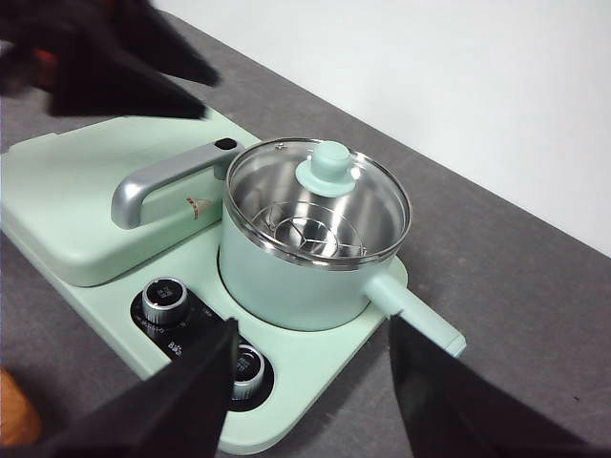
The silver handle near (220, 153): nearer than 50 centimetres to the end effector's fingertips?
yes
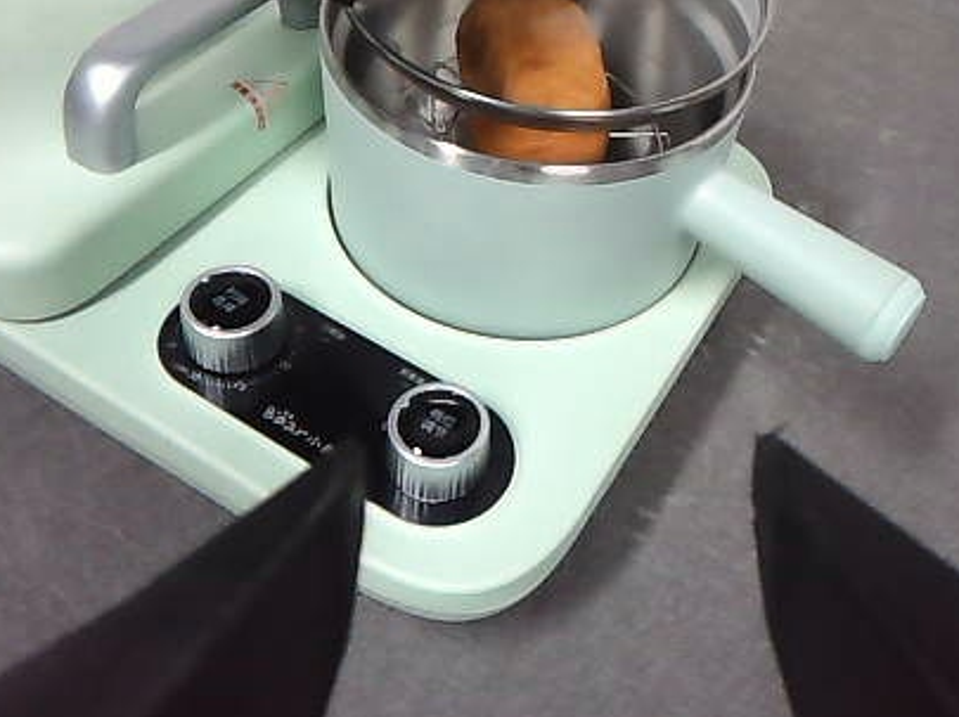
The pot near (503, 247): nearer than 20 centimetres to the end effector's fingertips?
no
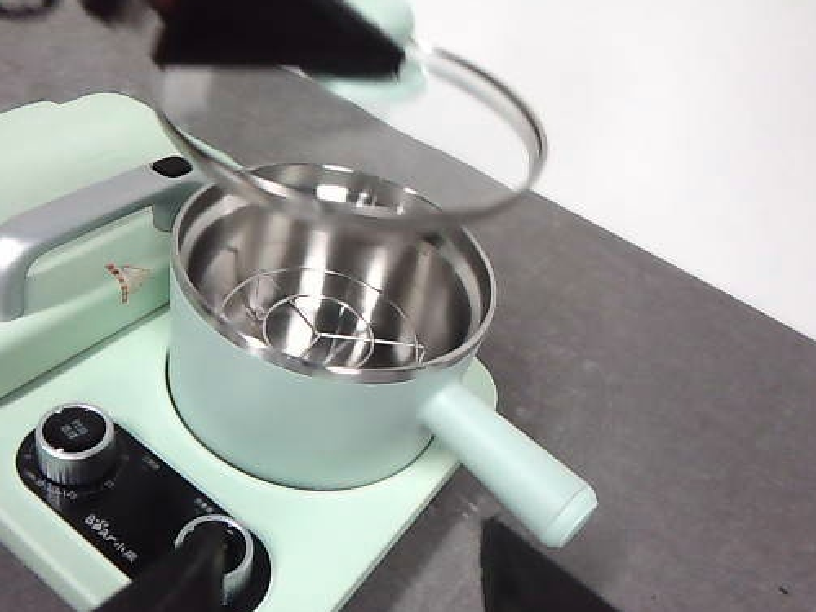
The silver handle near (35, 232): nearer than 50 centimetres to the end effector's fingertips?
yes
